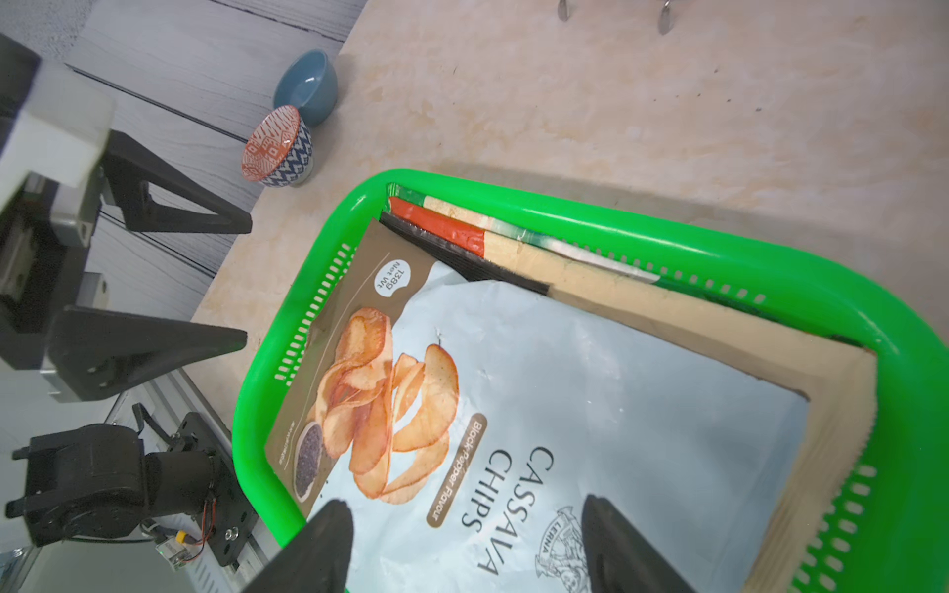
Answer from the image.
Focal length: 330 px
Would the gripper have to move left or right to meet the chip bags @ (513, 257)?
Hmm, right.
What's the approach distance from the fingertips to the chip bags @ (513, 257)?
Approximately 135 millimeters.
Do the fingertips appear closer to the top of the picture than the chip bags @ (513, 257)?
No.
